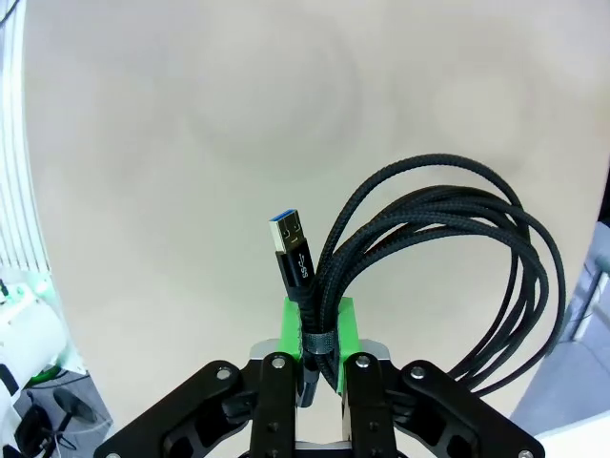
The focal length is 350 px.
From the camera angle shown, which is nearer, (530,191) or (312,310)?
(312,310)

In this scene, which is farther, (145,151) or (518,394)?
(518,394)

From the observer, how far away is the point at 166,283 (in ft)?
1.03

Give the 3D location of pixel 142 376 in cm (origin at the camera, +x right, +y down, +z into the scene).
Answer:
(-20.4, 17.4, 37.1)

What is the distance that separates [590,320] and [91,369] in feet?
6.82

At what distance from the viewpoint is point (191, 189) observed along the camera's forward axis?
276 millimetres

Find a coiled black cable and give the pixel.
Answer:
(448,277)

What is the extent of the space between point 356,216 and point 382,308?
9.7 cm

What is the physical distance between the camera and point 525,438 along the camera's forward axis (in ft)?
0.22

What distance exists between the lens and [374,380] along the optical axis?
0.09 meters

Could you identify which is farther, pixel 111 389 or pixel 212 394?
pixel 111 389

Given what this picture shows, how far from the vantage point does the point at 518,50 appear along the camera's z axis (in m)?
0.22

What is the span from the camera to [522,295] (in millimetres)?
145

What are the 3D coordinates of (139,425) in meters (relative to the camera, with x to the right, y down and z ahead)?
(-0.045, 0.051, 0.075)

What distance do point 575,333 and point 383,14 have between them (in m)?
1.98

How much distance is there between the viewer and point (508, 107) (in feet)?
0.78

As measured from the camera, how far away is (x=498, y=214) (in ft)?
0.43

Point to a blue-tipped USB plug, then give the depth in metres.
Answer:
[291,243], 0.123 metres

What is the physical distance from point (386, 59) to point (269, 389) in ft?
0.77
